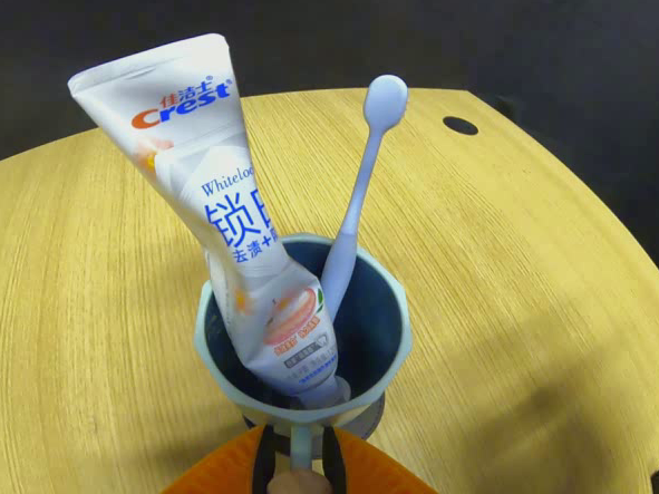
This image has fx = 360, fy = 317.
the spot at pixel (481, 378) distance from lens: 22 centimetres
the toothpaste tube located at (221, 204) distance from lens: 10 centimetres
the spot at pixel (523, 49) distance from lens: 52 centimetres
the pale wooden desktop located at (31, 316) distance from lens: 21 centimetres
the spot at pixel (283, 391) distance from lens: 14 centimetres
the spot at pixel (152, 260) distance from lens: 27 centimetres
